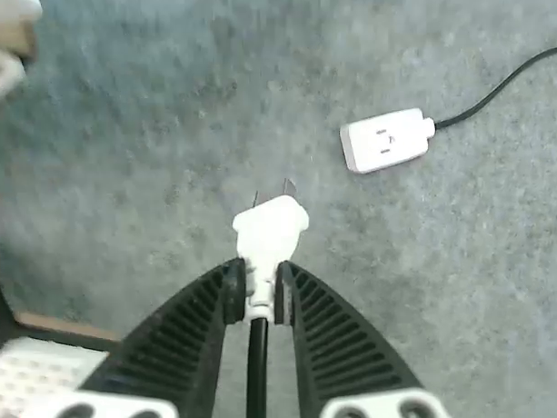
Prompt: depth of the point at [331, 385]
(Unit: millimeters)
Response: 82 mm

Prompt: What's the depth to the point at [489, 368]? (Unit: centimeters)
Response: 31.3 cm

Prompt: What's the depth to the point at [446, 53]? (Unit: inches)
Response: 10.5 in

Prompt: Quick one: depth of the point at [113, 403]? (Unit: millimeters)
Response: 72 mm

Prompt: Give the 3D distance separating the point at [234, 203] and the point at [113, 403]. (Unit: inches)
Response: 7.3 in

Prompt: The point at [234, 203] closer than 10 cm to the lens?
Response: no

